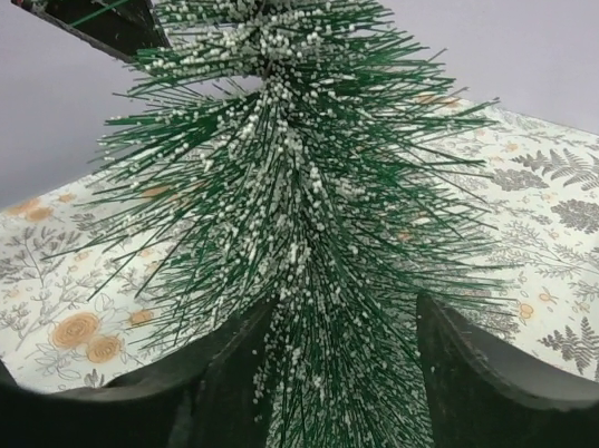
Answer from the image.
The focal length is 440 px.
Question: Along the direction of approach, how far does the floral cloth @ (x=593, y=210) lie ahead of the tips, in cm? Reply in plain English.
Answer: Looking down the gripper's axis, the fingertips are behind the floral cloth @ (x=593, y=210) by 27 cm.

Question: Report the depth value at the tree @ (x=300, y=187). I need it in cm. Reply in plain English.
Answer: The z-distance from the camera to the tree @ (x=300, y=187) is 14 cm.

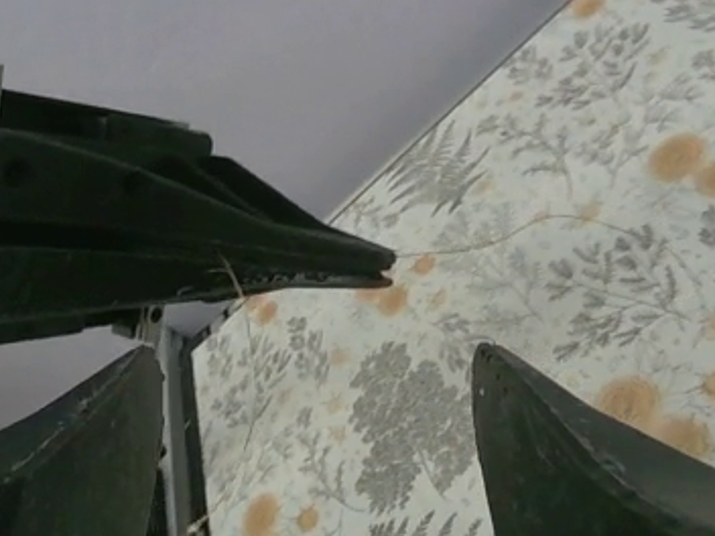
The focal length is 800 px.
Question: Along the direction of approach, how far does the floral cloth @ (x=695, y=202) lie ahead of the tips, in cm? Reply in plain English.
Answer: Looking down the gripper's axis, the fingertips are behind the floral cloth @ (x=695, y=202) by 27 cm.

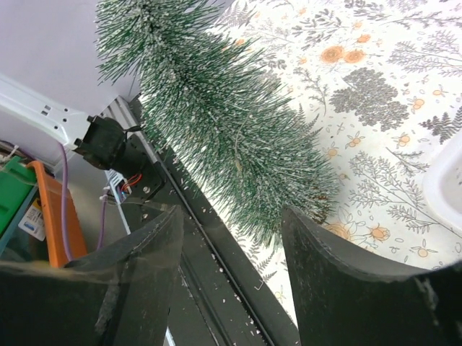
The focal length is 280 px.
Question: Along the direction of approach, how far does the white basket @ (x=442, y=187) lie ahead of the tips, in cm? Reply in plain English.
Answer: Looking down the gripper's axis, the fingertips are behind the white basket @ (x=442, y=187) by 7 cm.

